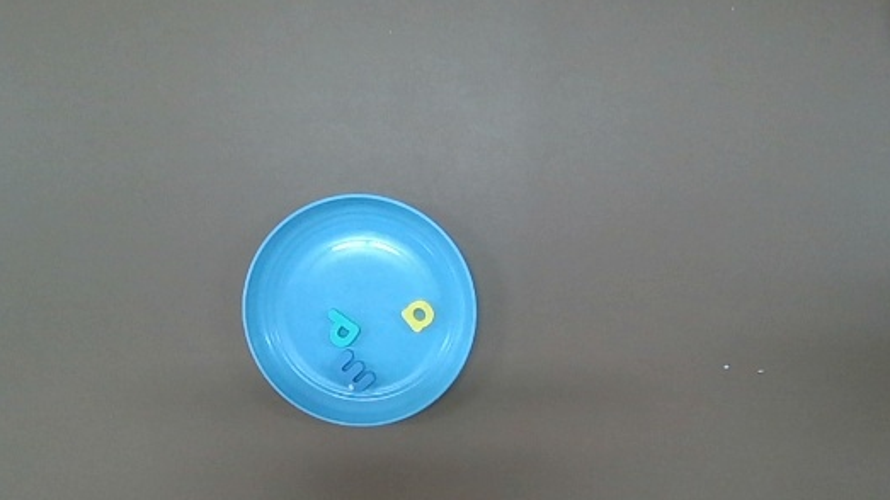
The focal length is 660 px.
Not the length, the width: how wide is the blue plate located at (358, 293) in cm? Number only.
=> 19.5
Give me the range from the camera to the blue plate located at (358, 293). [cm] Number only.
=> 57.1
